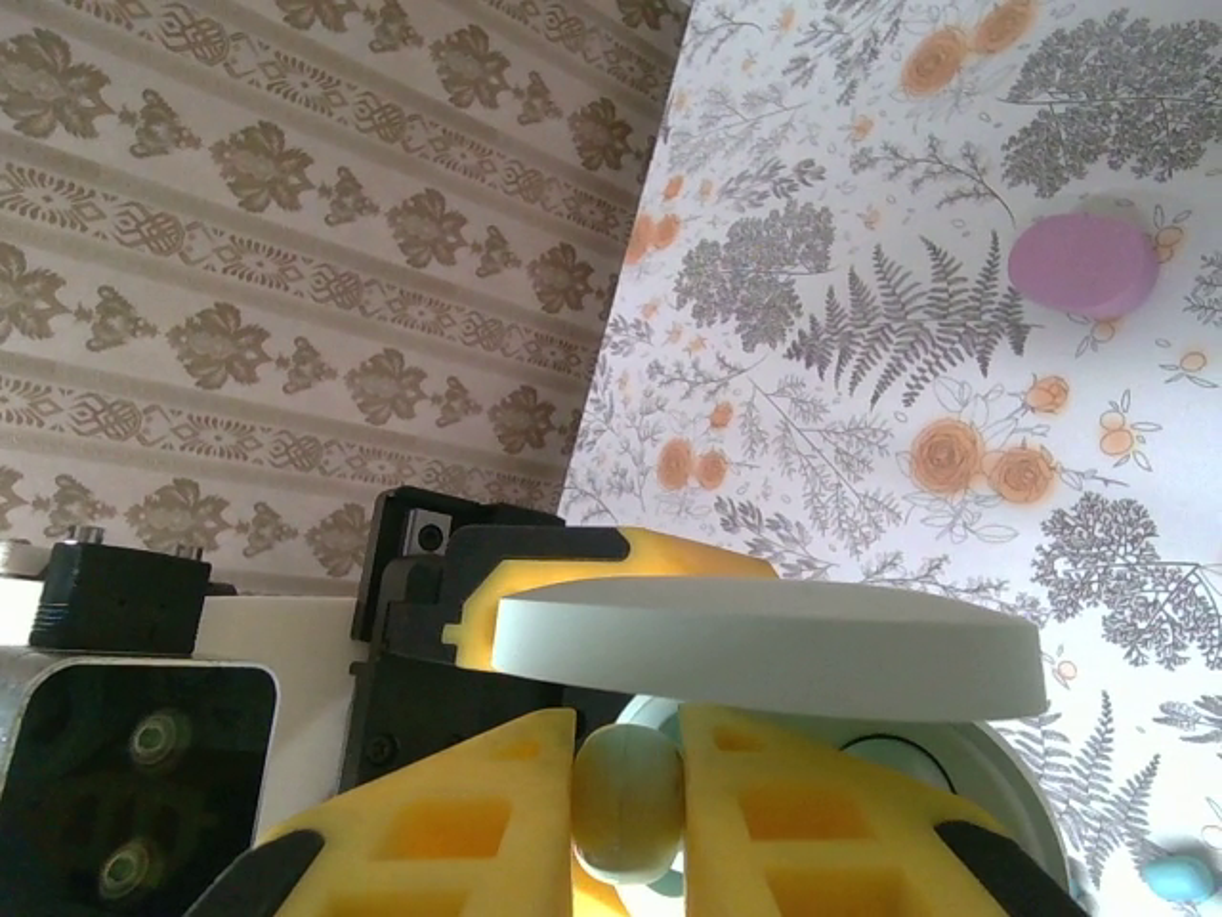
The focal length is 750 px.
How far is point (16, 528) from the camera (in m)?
0.533
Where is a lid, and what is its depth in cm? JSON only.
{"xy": [764, 650], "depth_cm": 6.1}
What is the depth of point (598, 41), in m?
0.695
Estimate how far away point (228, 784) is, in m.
0.121
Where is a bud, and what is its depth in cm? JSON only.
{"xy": [627, 803], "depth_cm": 8.5}
